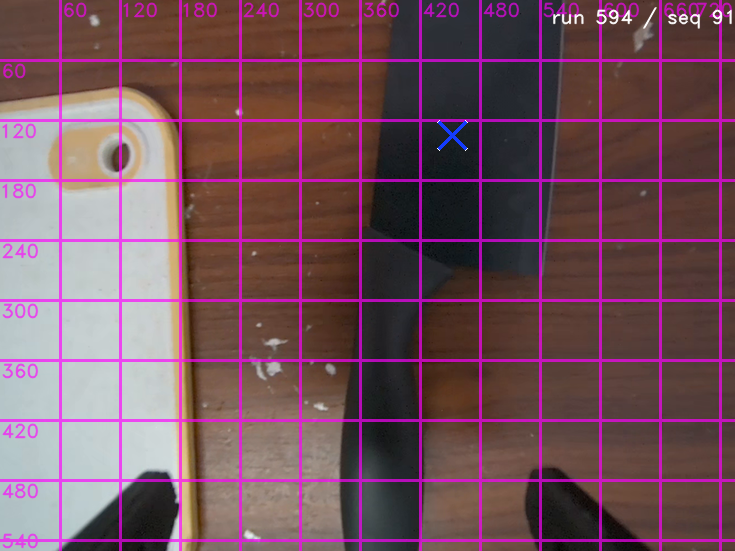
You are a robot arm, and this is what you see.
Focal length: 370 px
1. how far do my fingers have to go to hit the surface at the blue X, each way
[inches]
right by 2 / up by 3 / forward by 4
